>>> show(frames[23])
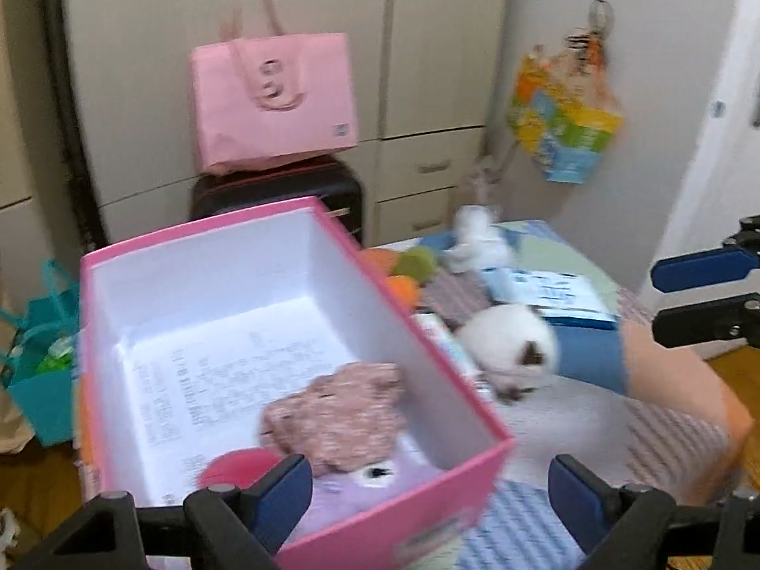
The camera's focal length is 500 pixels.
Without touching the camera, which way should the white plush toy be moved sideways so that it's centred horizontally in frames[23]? left
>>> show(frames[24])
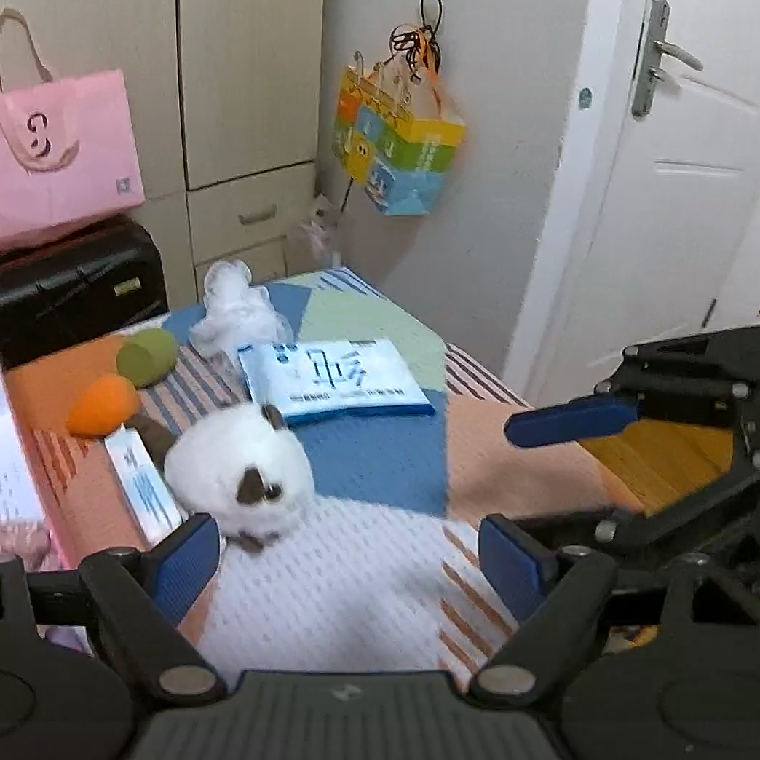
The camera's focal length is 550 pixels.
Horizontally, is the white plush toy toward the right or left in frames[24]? left
